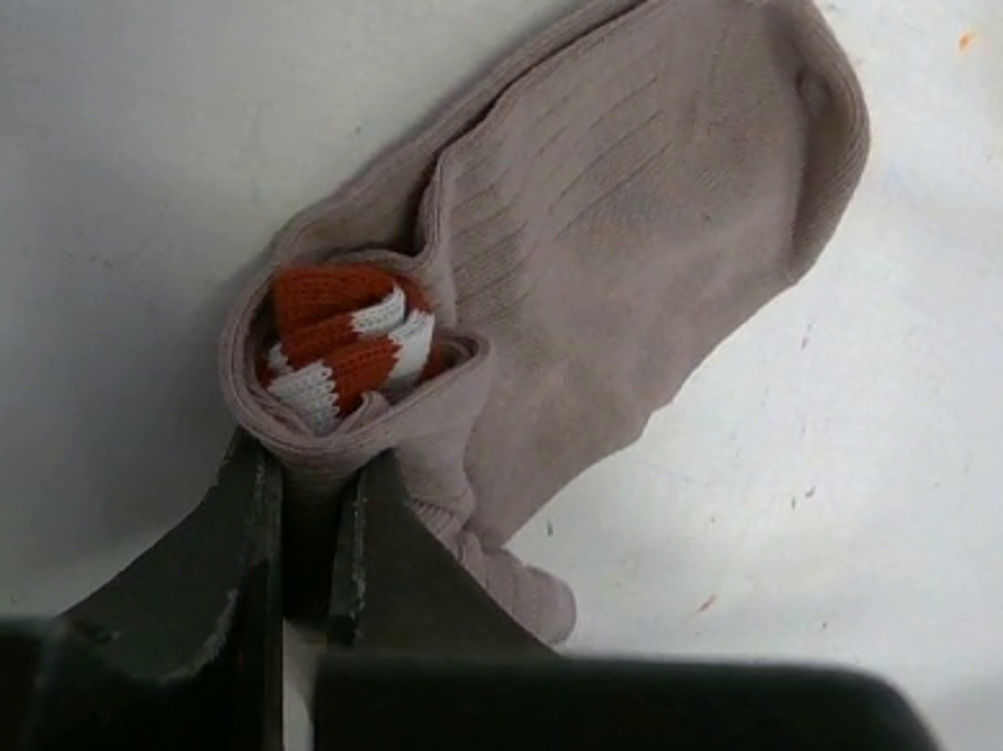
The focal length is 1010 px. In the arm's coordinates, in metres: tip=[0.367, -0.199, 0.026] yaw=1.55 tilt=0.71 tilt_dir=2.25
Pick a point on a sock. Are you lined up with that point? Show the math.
Sock: at (657, 163)
Where the gripper would land, going straight down: (273, 400)
Gap right in the image ≈ 0.068 m
Gap up in the image ≈ 0.032 m
Image right, in the arm's axes = (cos(yaw), sin(yaw)) = (cos(1.55), sin(1.55)) = (0.021, 1.000)
Image up, in the arm's axes = (-sin(yaw), cos(yaw)) = (-1.000, 0.021)
Move = gap right × image right + gap up × image up = 0.068 × (0.021, 1.000) + 0.032 × (-1.000, 0.021) = (-0.031, 0.069) m
Goal = tip + move = (0.367, -0.199) + (-0.031, 0.069) = (0.336, -0.130) m
Distance to move = √((-0.031)² + 0.069²) = 0.076 m
Lined up (within 0.02 m)? 0.076 ≥ 0.02, so no
